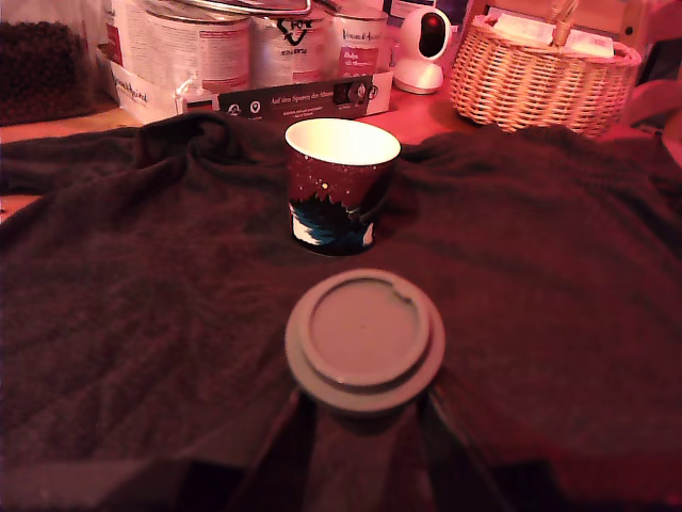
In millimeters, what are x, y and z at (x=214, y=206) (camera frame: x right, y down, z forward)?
(-104, -43, 388)

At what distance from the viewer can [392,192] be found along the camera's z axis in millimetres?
416

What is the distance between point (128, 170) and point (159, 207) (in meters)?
0.04

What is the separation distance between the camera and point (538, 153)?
46.3 cm

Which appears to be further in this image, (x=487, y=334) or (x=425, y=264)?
(x=425, y=264)

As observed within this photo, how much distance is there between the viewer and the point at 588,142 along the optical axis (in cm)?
46.0

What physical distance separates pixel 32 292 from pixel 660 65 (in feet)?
3.76

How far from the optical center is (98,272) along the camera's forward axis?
0.990ft

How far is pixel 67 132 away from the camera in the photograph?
1.581 ft

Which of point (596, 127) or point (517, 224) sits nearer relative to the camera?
point (517, 224)

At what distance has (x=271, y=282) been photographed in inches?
12.56

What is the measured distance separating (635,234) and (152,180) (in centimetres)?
39.1

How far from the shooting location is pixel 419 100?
732 millimetres

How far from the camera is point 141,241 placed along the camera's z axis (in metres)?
0.33

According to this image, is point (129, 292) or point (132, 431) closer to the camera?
point (132, 431)

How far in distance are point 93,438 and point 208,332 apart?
3.13 inches

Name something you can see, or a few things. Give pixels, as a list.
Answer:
- coffee capsule (364,339)

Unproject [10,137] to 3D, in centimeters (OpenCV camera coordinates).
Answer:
(-31.9, -11.8, 46.0)
